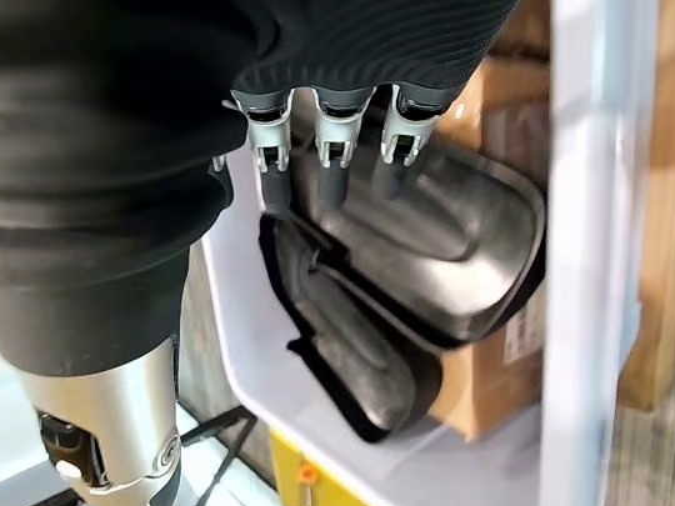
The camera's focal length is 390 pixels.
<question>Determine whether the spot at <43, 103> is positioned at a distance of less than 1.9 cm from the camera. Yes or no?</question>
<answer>No.</answer>
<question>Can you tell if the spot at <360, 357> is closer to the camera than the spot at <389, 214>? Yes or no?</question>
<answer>No.</answer>
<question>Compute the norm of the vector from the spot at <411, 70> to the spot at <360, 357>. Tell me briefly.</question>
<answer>Around 33.8 cm.</answer>
